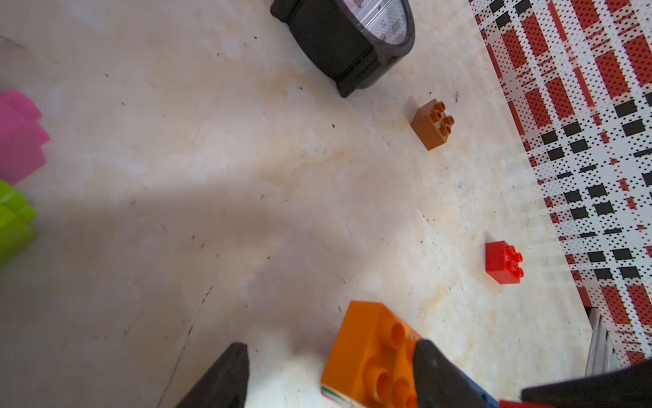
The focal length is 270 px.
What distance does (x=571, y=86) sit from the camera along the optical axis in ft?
1.535

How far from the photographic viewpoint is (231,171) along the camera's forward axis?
0.472 ft

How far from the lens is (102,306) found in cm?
10.3

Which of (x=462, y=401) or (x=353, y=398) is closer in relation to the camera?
(x=462, y=401)

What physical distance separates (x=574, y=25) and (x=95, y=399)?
2.283 ft

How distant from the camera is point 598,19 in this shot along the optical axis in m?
0.428

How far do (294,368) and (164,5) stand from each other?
0.187m

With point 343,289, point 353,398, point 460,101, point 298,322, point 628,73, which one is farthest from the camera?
point 628,73

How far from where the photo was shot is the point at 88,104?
0.373 feet

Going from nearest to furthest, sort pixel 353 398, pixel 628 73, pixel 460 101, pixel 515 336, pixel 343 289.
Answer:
pixel 353 398 → pixel 343 289 → pixel 515 336 → pixel 460 101 → pixel 628 73

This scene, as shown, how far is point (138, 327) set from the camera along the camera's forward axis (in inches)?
4.23

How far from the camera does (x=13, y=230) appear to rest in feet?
0.257

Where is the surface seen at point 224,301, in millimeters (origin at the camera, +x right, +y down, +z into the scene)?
(-46, 42, 128)

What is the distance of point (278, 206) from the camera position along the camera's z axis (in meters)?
0.156

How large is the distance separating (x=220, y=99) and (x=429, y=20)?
32.8 cm

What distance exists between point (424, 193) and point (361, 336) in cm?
17.2

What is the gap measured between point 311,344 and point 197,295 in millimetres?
64

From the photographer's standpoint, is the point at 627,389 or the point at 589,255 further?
the point at 589,255

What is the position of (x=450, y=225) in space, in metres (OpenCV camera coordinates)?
(0.119, 0.019, 0.262)

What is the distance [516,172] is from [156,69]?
0.466 m

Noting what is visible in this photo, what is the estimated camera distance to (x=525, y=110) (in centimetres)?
52.3

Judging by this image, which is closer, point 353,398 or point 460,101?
point 353,398

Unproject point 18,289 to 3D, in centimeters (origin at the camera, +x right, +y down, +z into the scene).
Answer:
(-10.0, 2.6, 9.1)
